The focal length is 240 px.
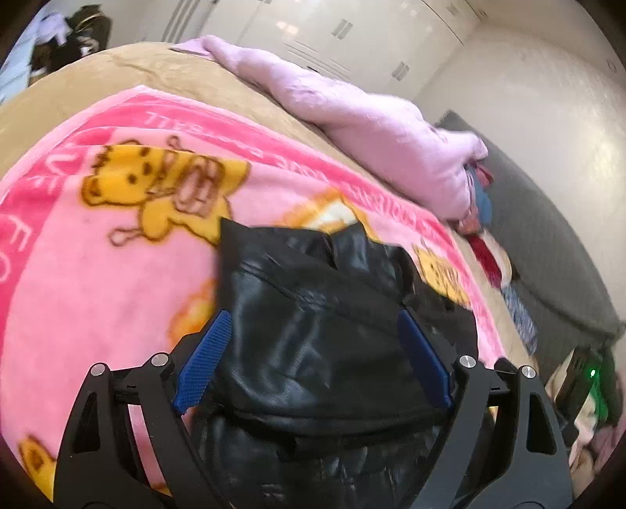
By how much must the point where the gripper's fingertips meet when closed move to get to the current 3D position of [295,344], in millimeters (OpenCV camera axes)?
(-13, 38, 46)

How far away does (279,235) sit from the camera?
0.905 ft

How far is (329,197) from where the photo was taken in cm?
44.1

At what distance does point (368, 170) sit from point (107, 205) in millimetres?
767

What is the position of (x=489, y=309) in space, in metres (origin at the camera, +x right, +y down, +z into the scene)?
(0.622, 0.211, 0.661)

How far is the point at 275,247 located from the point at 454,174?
0.792 meters

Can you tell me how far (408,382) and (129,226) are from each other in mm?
332

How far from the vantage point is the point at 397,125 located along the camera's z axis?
65.4 cm

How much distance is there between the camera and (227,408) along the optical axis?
0.444ft

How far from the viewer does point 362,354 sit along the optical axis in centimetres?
20.1

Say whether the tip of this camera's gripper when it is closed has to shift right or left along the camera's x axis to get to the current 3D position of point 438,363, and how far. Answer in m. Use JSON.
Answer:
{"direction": "right", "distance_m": 0.044}

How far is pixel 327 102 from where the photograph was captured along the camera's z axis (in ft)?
2.279

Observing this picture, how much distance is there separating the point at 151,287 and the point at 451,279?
62.7cm

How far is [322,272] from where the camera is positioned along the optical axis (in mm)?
238

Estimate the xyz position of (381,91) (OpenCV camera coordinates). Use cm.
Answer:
(76.5, -176.1, 219.1)

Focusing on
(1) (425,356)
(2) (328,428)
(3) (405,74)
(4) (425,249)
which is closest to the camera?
(1) (425,356)

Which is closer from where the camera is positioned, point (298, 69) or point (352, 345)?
point (352, 345)

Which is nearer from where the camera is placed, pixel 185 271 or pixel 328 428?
pixel 328 428

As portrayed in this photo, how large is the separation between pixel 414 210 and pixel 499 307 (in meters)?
0.580

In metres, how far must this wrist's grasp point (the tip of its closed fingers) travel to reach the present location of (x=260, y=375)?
0.065

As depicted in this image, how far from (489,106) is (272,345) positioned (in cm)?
250.9

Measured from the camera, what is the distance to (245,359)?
0.151m

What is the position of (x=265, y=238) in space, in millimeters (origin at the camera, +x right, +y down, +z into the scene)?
(-47, -11, 239)

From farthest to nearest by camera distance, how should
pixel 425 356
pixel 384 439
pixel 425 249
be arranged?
pixel 425 249 > pixel 384 439 > pixel 425 356

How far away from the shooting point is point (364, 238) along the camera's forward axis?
0.344m

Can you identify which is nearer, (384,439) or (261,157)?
(384,439)

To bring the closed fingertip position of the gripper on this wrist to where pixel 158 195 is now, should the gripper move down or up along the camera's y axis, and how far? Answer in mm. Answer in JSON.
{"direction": "up", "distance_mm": 97}
